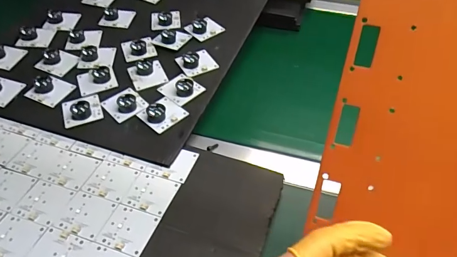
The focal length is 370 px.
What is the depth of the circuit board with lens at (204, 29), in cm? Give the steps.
Endpoints: (184, 27), (225, 29)
Actual size ≈ 6.4 cm
Size in the image = √((225 − 184)² + (29 − 27)²) = 41 px
Depth = focal length × actual size ÷ size in the image = 370 × 6.4 ÷ 41 = 57.8 cm
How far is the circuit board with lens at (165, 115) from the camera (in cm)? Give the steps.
Endpoints: (136, 115), (189, 113)
Actual size ≈ 6.4 cm
Size in the image = √((189 − 136)² + (115 − 113)²) = 53 px
Depth = focal length × actual size ÷ size in the image = 370 × 6.4 ÷ 53 = 44.7 cm
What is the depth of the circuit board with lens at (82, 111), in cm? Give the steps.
Endpoints: (63, 116), (101, 106)
Actual size ≈ 4.9 cm
Size in the image = √((101 − 63)² + (116 − 106)²) = 39 px
Depth = focal length × actual size ÷ size in the image = 370 × 4.9 ÷ 39 = 46.5 cm
